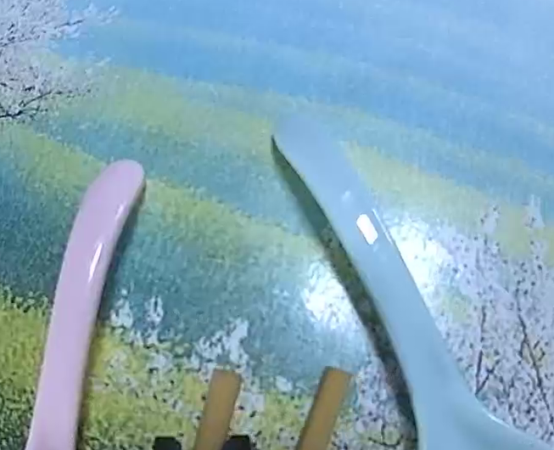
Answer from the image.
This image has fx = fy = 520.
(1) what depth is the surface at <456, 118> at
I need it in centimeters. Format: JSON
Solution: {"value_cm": 15.4}
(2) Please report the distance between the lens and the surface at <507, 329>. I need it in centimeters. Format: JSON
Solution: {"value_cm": 13.0}
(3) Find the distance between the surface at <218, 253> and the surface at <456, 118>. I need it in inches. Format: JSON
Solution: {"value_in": 3.3}
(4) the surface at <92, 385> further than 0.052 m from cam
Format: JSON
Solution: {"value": true}
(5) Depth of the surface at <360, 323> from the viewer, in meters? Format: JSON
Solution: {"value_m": 0.132}
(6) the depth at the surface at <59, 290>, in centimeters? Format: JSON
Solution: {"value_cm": 12.4}
